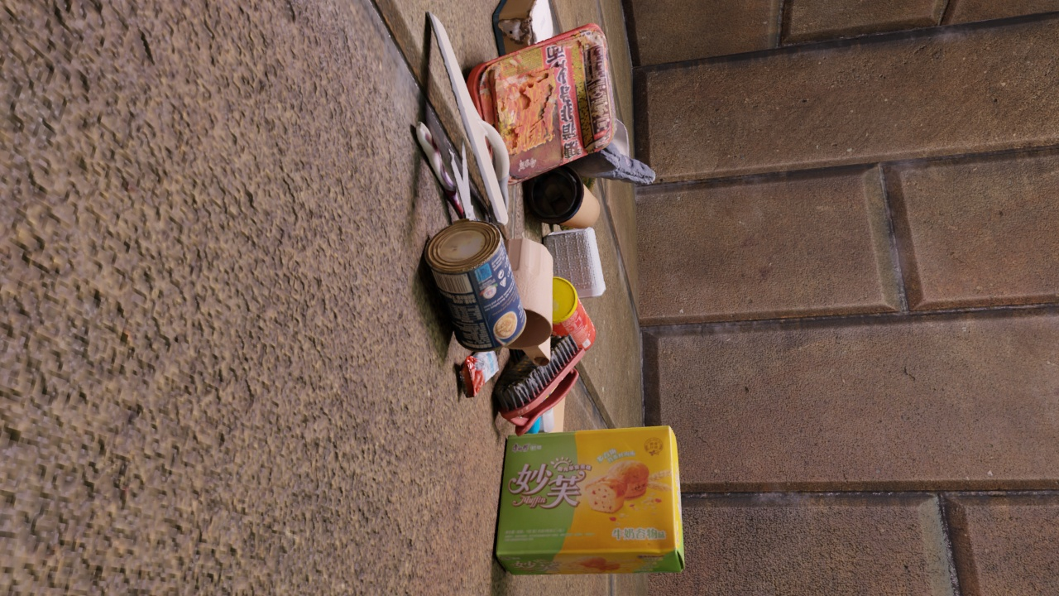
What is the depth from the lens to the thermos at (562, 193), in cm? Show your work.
Edges: (526, 199), (597, 199)
True size across the line of sight ~ 11.0 cm
Size in the image = 597 - 526 = 71 px
Focal length ~ 760 px
Distance = focal length * true size / size in the image = 760 * 11.0 / 71 = 117.7 cm
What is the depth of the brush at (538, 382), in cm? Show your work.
Edges: (494, 409), (573, 336)
True size across the line of sight ~ 13.3 cm
Size in the image = sqrt((573 - 494)**2 + (409 - 336)**2) = 108 px
Distance = focal length * true size / size in the image = 760 * 13.3 / 108 = 93.6 cm
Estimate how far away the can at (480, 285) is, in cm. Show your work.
Edges: (454, 222), (497, 349)
True size across the line of sight ~ 13.0 cm
Size in the image = sqrt((497 - 454)**2 + (349 - 222)**2) = 134 px
Distance = focal length * true size / size in the image = 760 * 13.0 / 134 = 73.7 cm
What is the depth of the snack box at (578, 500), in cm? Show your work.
Edges: (498, 507), (681, 507)
True size across the line of sight ~ 21.7 cm
Size in the image = 681 - 498 = 183 px
Distance = focal length * true size / size in the image = 760 * 21.7 / 183 = 90.1 cm
